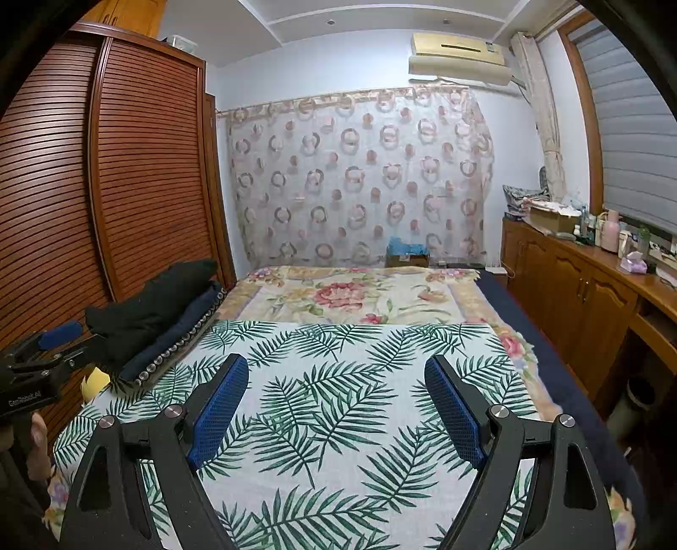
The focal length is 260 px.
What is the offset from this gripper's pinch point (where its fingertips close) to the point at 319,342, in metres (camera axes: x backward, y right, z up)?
(-0.255, -0.027, -0.042)

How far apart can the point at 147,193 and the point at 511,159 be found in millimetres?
2451

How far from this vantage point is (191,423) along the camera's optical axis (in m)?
0.066

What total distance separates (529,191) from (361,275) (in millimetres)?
1619

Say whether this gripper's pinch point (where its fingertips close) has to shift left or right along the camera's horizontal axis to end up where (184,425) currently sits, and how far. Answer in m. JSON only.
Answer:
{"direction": "left", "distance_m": 0.049}

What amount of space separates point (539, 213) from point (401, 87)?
1.394 metres

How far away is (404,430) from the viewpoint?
0.734 ft

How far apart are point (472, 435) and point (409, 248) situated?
198.6cm

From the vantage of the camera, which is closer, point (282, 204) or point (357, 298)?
point (357, 298)

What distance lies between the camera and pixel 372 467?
0.188 m

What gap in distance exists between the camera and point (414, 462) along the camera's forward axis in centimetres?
18.6

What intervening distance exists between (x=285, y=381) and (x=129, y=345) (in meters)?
0.210

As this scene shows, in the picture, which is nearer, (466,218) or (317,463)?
(317,463)

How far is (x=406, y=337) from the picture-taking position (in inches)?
14.93

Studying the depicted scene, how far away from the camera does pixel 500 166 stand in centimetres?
169.8

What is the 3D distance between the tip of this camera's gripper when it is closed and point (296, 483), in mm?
142

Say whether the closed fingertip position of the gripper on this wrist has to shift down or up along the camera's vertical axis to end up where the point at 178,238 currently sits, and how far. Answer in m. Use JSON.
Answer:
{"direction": "up", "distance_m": 0.252}

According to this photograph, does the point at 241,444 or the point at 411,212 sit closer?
the point at 241,444

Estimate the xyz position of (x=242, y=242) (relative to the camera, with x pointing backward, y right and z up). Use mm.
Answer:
(-2208, -831, 406)

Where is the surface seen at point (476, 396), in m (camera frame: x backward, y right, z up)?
(-0.080, 0.050, -0.039)

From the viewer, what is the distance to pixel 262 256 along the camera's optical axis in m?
2.228

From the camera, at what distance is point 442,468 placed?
0.572ft

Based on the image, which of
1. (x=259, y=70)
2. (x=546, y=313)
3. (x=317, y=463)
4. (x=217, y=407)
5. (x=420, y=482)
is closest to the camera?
(x=217, y=407)

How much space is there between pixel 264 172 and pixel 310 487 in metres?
2.179

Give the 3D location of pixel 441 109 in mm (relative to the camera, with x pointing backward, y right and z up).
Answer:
(-1607, 824, 1407)

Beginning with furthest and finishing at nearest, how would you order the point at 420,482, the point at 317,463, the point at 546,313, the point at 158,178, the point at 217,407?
the point at 546,313 > the point at 158,178 > the point at 317,463 > the point at 420,482 > the point at 217,407

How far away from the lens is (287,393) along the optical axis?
0.287 metres
